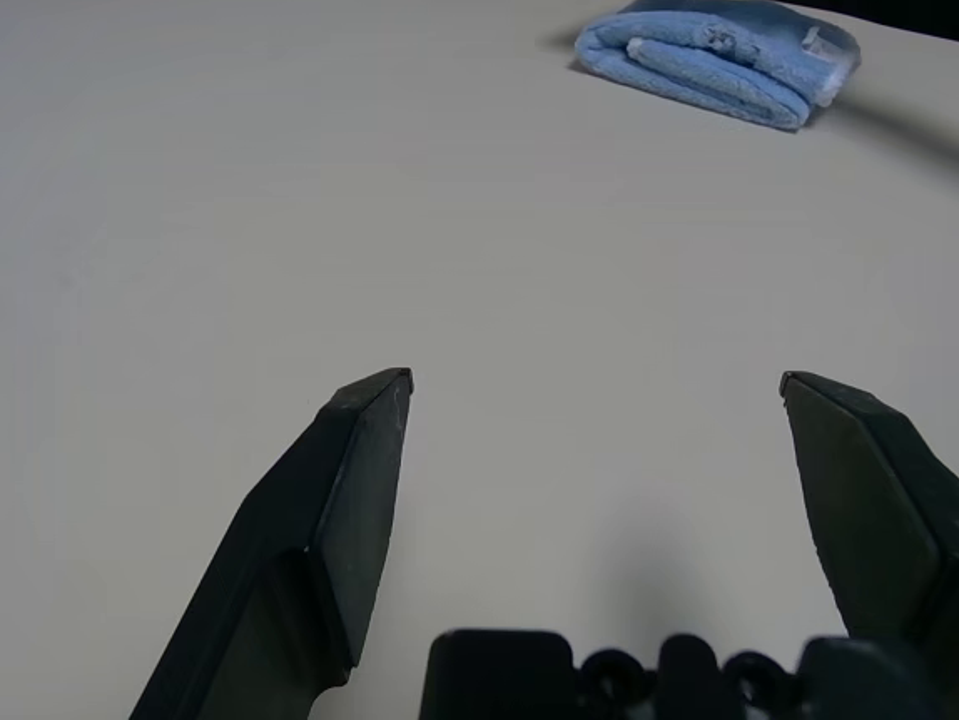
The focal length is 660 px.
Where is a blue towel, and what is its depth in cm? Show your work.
Position in the image: (759, 60)
Endpoints: (603, 16), (840, 84)
Size in pixels = sqrt((840 - 603)^2 + (84 - 16)^2) = 247 px
Physical size: about 17.2 cm
Depth = focal length * physical size / size in pixels = 660 * 17.2 / 247 = 46.0 cm
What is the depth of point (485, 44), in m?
0.528
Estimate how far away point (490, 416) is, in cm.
22.0
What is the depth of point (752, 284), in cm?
28.9
